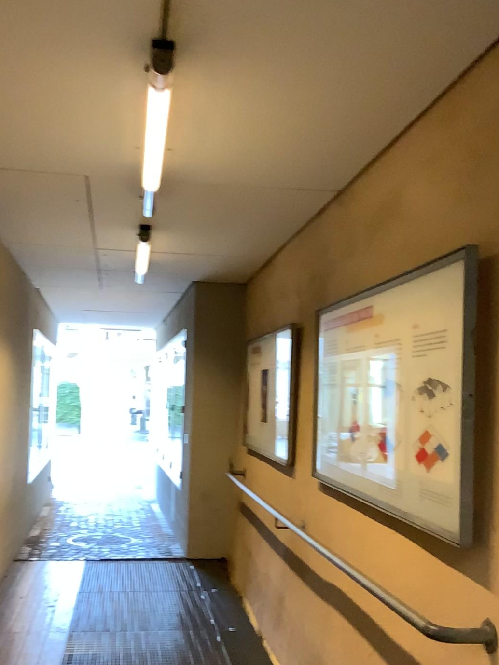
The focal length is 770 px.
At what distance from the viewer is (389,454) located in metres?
2.91

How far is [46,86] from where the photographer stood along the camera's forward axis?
2.68 metres

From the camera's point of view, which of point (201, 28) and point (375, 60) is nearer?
point (201, 28)

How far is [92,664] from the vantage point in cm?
418

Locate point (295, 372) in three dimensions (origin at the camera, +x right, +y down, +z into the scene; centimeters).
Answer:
(28, 24, 468)

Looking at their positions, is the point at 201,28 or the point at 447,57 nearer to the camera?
the point at 201,28

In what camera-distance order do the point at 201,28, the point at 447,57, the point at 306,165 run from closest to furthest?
the point at 201,28, the point at 447,57, the point at 306,165

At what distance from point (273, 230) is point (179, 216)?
698 millimetres

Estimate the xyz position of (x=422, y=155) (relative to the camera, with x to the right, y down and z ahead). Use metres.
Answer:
(0.64, -0.66, 2.92)

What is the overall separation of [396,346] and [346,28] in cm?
115

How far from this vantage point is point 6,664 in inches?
161

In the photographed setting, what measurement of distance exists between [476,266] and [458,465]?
595 millimetres

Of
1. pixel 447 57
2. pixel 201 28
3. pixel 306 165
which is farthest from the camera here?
pixel 306 165

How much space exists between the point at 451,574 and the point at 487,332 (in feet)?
2.50

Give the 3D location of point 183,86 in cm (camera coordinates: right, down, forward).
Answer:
(-23, -84, 268)

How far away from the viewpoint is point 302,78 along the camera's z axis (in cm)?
256

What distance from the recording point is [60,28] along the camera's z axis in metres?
2.27

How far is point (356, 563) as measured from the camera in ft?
10.7

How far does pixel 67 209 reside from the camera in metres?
4.30

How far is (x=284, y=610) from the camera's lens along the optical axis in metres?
4.46

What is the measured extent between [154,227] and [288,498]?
1.86m

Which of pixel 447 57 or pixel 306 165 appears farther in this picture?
pixel 306 165

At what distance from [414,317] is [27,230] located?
9.51 feet
